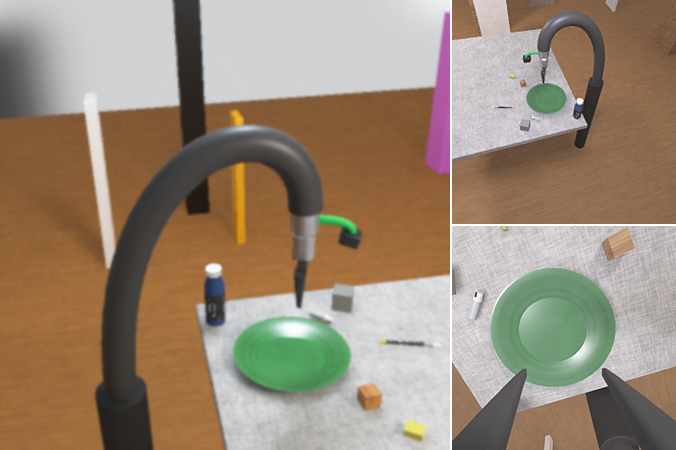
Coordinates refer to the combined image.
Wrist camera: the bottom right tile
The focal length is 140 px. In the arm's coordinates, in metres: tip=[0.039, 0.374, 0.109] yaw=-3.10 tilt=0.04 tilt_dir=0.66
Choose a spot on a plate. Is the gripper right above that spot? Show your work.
Plate: at (553, 327)
Where the gripper would land: (560, 324)
Offset right in the image ≈ -0.013 m
Offset up in the image ≈ -0.005 m
Image right, in the arm's axes = (cos(yaw), sin(yaw)) = (cos(-3.10), sin(-3.10)) = (-0.999, -0.042)
Image up, in the arm's axes = (-sin(yaw), cos(yaw)) = (0.042, -0.999)
Move = offset right · image right + offset up · image up = -0.013 · (-0.999, -0.042) + (-0.005) · (0.042, -0.999) = (0.013, 0.006) m
Target = tip + move = (0.039, 0.374) + (0.013, 0.006) = (0.052, 0.380) m
Length of the move = √(0.013² + 0.006²) = 0.014 m
Lined up (within 0.02 m)? 0.014 < 0.02, so yes
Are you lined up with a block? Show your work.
Block: at (618, 244)
Where the gripper would land: (560, 324)
Offset right in the image ≈ 0.078 m
Offset up in the image ≈ 0.125 m
Image right, in the arm's axes = (cos(yaw), sin(yaw)) = (cos(-3.10), sin(-3.10)) = (-0.999, -0.042)
Image up, in the arm's axes = (-sin(yaw), cos(yaw)) = (0.042, -0.999)
Move = offset right · image right + offset up · image up = 0.078 · (-0.999, -0.042) + 0.125 · (0.042, -0.999) = (-0.073, -0.128) m
Target = tip + move = (0.039, 0.374) + (-0.073, -0.128) = (-0.034, 0.246) m
Length of the move = √((-0.073)² + (-0.128)²) = 0.147 m
Lined up (within 0.02 m)? 0.147 ≥ 0.02, so no
